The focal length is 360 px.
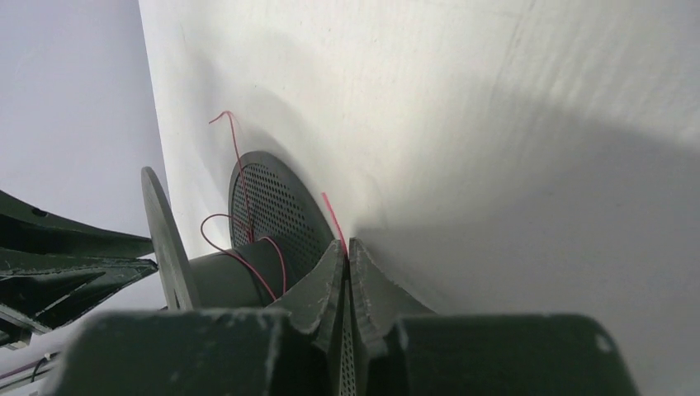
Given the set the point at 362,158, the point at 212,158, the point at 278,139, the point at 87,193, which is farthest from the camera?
the point at 87,193

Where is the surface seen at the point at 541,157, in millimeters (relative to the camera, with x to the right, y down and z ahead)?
(47, -9, 83)

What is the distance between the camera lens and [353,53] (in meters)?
0.131

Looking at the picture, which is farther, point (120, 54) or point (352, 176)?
point (120, 54)

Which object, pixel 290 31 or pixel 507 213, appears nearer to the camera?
pixel 507 213

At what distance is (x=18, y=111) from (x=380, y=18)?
637mm

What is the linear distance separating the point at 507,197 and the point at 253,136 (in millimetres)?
179

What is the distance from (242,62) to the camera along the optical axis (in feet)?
0.725

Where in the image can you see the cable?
[333,216]

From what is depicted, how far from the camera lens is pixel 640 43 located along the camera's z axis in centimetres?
6.4

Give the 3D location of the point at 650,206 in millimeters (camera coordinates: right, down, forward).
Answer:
(60, 2, 67)

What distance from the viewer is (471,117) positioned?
0.313ft

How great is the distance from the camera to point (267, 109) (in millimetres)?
205

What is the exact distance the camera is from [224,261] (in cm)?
21.3

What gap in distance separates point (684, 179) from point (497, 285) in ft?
0.166

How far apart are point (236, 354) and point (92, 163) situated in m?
0.725

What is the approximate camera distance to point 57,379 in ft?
0.090

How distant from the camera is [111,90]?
0.565 meters
